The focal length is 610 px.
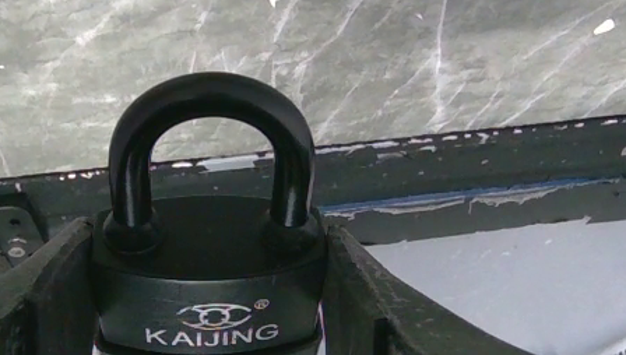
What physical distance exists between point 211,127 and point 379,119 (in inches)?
3.72

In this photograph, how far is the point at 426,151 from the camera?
380 mm

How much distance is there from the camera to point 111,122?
11.94 inches

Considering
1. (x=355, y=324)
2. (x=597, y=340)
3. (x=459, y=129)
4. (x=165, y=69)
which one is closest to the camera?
(x=355, y=324)

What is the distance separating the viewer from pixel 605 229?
518mm

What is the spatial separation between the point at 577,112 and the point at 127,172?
0.33 meters

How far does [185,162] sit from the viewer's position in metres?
0.34

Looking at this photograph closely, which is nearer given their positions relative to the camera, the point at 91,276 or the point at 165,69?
the point at 91,276

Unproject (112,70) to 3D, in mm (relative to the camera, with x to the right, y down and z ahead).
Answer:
(-95, -50, 275)

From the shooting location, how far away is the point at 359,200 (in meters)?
0.41

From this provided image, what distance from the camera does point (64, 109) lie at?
289 millimetres

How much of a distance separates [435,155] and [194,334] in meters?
0.28

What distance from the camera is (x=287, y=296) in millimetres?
128

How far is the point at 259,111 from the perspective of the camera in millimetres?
115

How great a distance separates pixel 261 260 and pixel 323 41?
0.605 ft

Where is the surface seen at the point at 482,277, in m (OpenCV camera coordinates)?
(0.146, 0.087, 0.549)

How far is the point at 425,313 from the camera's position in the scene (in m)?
0.09

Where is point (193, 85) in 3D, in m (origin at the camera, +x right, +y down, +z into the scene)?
(-0.023, -0.017, 0.113)

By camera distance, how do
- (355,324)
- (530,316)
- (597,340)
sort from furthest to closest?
(597,340), (530,316), (355,324)

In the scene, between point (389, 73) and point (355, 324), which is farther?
point (389, 73)

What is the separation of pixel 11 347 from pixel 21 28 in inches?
8.12

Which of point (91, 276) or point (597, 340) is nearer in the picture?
point (91, 276)

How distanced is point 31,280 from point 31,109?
0.21 m
